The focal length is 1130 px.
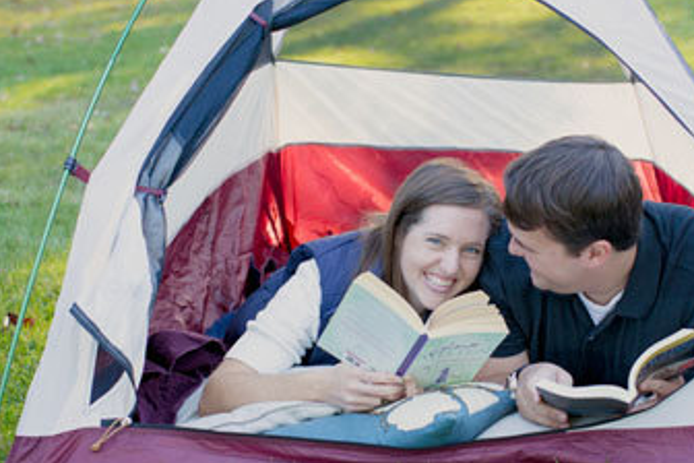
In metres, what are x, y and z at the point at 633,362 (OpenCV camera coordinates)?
(0.62, 0.28, 2.40)

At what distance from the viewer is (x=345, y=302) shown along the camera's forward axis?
237 cm

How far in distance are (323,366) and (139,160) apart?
62 centimetres

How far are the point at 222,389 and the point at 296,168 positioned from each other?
1.64m

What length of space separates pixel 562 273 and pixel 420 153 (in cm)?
179

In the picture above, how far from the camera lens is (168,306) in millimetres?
3263

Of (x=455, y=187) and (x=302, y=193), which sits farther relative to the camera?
(x=302, y=193)

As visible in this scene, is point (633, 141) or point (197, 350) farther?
point (633, 141)

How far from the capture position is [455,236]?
96.1 inches

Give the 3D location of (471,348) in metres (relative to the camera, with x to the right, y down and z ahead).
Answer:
(0.26, 0.24, 2.35)

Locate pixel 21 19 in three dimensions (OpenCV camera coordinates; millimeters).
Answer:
(-2464, -1610, 8892)

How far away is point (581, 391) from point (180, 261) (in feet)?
5.13

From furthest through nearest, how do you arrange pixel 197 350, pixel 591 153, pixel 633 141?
pixel 633 141 > pixel 197 350 > pixel 591 153

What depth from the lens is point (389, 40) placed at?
398cm

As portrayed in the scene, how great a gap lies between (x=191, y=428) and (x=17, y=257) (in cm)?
185

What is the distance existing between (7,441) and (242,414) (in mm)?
635

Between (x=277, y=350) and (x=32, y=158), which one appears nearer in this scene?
(x=277, y=350)

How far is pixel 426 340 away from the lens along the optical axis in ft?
7.61

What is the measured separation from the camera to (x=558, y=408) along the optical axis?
2223 millimetres

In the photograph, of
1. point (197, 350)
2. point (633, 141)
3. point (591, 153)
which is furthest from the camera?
point (633, 141)

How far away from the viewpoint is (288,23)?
10.1 feet

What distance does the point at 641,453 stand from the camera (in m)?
2.26

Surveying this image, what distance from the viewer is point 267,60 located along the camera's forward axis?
395 centimetres
